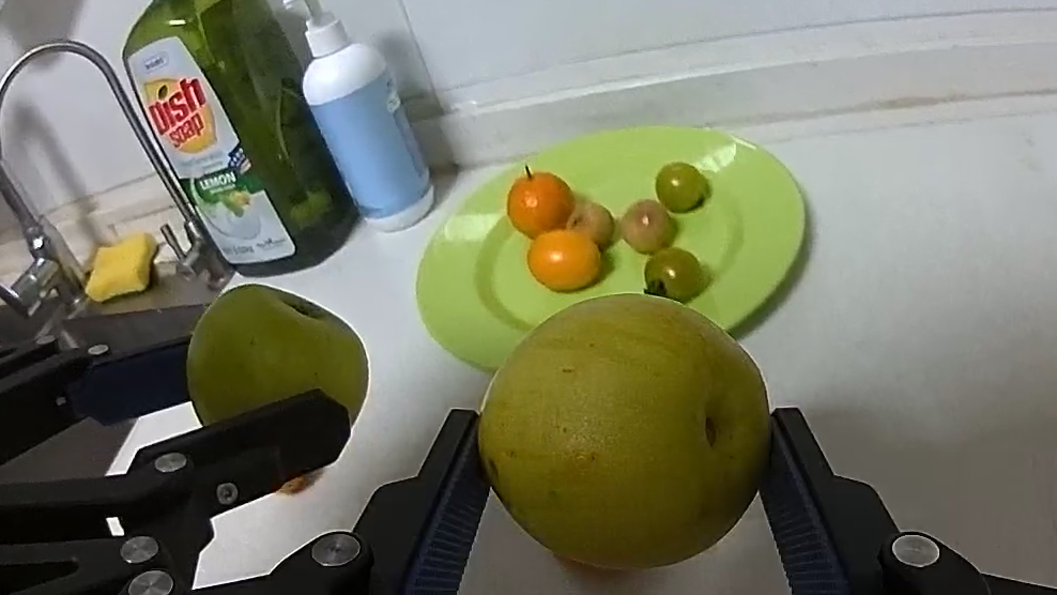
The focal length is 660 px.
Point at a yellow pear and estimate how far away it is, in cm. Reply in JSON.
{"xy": [622, 429], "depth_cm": 9.7}
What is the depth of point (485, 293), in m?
0.368
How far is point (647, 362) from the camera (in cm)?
10.2
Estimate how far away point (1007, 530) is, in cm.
19.7
